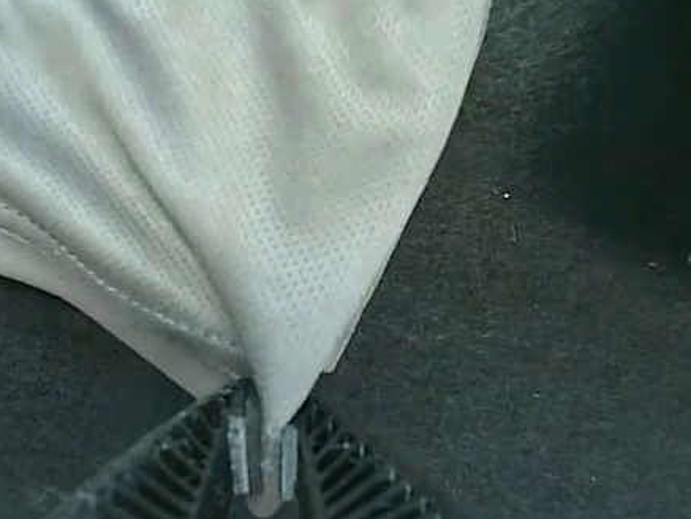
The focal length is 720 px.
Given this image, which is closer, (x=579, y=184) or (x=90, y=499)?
(x=90, y=499)

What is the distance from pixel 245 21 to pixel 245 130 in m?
0.02

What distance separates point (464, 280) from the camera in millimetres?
190

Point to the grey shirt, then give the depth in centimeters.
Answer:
[204,187], 15.0 centimeters

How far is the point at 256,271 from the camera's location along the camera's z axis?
0.473 feet

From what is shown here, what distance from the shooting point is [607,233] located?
0.615 ft

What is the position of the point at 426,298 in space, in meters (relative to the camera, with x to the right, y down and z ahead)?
(0.021, 0.010, 0.191)

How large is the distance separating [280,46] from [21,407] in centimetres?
12.5

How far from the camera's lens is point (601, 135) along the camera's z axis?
0.587ft

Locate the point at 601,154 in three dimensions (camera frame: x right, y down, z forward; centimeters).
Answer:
(6.2, -2.5, 18.1)

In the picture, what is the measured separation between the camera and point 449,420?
0.20m

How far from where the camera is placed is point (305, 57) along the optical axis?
15.4 cm

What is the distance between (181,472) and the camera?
10.6 centimetres

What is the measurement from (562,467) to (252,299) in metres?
0.12

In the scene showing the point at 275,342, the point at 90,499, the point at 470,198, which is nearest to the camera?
the point at 90,499

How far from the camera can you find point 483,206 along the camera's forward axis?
18.3 cm

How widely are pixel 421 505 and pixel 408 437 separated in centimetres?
10.9

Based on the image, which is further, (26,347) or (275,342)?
(26,347)
